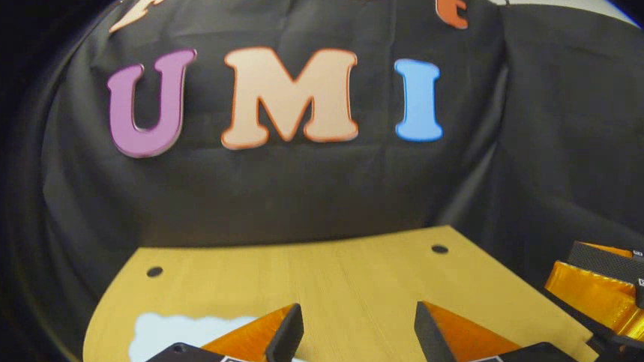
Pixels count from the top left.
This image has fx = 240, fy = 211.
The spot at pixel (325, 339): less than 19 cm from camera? no
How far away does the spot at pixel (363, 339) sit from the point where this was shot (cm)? 33.5 cm
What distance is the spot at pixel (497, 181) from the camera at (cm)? 75.3 cm
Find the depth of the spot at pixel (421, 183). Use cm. 72.0 cm
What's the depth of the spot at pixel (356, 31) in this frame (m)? 0.539 m
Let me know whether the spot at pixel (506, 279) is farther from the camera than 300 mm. yes
